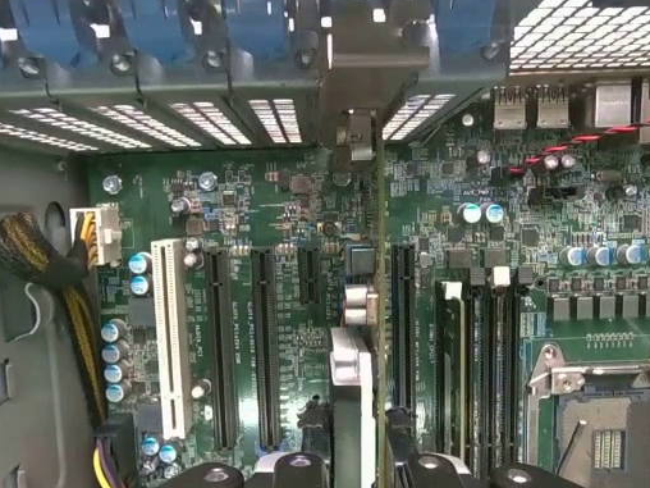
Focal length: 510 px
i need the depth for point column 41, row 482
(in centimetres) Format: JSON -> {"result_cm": 18.6}
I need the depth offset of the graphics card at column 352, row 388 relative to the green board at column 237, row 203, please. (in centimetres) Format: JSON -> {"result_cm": -9.3}
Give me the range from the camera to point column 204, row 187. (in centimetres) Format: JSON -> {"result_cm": 22.1}
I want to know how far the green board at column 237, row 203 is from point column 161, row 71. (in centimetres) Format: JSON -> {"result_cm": 11.2}
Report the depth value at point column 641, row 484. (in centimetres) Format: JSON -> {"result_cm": 23.1}
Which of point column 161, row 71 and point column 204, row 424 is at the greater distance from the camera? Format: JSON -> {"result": "point column 204, row 424"}
